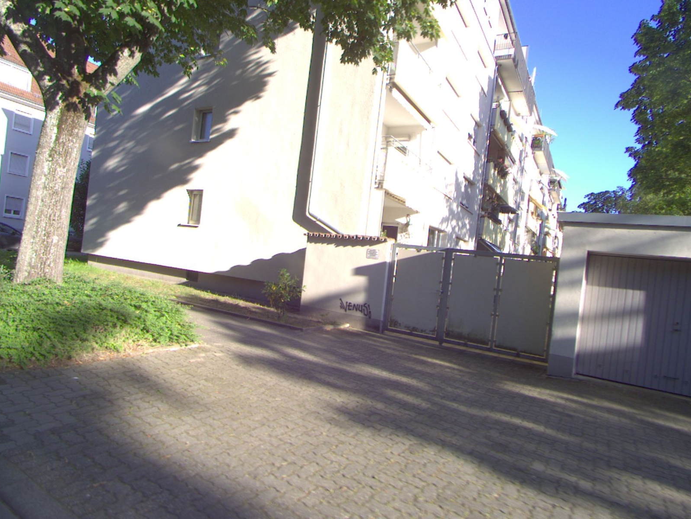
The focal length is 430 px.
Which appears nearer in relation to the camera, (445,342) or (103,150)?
(445,342)

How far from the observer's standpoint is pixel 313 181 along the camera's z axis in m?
11.8

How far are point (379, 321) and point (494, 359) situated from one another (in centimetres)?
251

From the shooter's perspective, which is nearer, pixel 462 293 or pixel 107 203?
pixel 462 293

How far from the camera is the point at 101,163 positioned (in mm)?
17250

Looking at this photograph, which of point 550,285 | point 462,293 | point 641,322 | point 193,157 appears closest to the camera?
point 641,322

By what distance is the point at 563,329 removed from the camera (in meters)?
6.72

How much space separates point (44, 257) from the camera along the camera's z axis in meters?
5.75

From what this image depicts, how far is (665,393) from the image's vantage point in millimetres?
6173

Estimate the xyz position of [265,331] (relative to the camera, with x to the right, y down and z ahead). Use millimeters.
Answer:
(-1463, 1283, 7807)

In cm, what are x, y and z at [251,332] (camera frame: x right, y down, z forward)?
(-166, 126, 755)

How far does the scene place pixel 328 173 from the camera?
1176cm

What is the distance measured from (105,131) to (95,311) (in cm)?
1500

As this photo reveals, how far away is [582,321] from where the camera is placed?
22.3 ft

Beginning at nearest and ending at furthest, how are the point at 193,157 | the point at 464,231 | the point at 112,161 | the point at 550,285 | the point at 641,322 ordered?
the point at 641,322
the point at 550,285
the point at 193,157
the point at 112,161
the point at 464,231

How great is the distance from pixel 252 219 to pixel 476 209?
41.0 ft

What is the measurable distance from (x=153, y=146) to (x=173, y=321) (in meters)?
11.8

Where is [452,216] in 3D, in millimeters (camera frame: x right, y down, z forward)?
(4518, -1726, 17956)

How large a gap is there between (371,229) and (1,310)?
27.5 feet

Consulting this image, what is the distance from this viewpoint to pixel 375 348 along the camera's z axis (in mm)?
7456

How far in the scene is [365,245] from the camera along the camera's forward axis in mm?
9530

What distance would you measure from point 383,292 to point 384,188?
129 inches

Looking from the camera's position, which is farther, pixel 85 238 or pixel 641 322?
pixel 85 238
